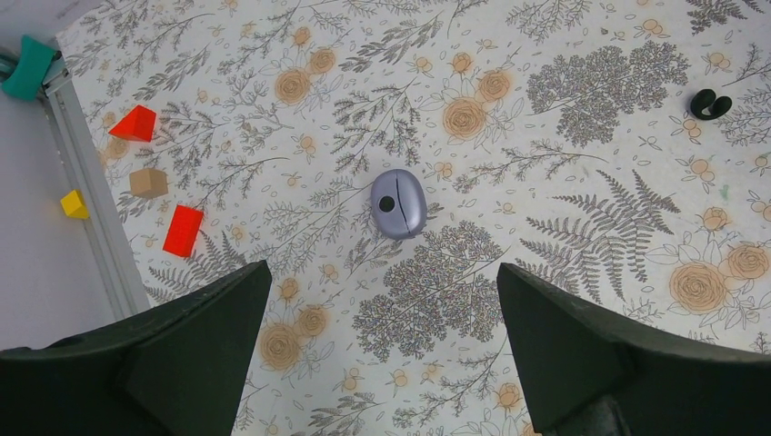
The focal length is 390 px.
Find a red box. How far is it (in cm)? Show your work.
Pixel: (188, 217)
Edge pixels: (175, 254), (190, 208)
Span in the image = √((190 - 175)² + (254 - 208)²) = 48 px
Physical span ≈ 4.9 cm
Depth = focal length · physical span / span in the image = 390 · 4.9 / 48 = 39.8 cm
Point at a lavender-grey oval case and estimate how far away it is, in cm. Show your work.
Pixel: (400, 209)
Edge pixels: (391, 169), (405, 238)
Span in the image = √((405 - 391)² + (238 - 169)²) = 70 px
Physical span ≈ 6.2 cm
Depth = focal length · physical span / span in the image = 390 · 6.2 / 70 = 34.5 cm
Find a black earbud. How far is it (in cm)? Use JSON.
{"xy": [702, 102], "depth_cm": 31.5}
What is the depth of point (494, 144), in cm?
35.7
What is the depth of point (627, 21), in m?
0.345
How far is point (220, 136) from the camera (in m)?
0.421
